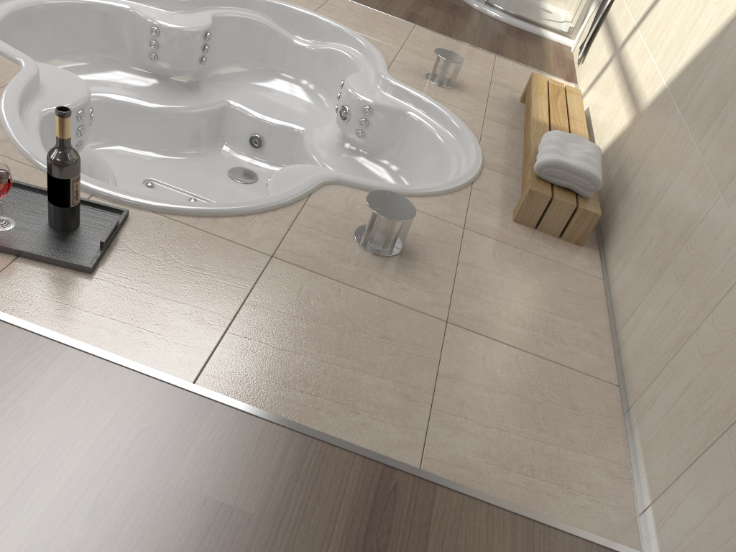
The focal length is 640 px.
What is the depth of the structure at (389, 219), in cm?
186.5
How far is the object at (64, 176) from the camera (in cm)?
146.8
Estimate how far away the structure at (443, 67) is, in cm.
306.3
